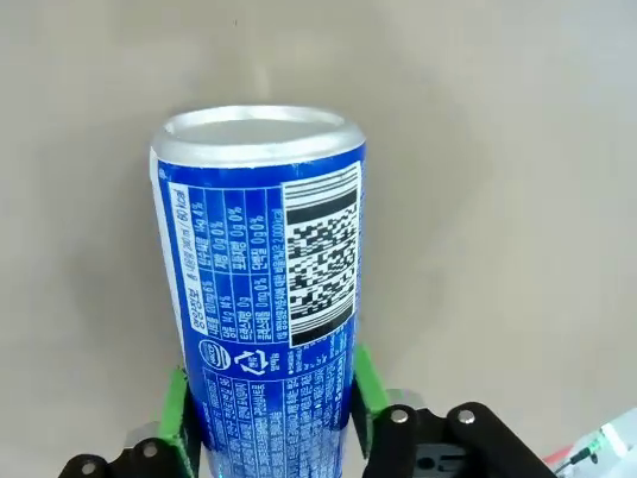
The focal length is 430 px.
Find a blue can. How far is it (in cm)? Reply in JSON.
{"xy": [263, 296], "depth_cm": 9.4}
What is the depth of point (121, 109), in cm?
12.4
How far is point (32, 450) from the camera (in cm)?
19.3
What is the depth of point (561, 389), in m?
0.224
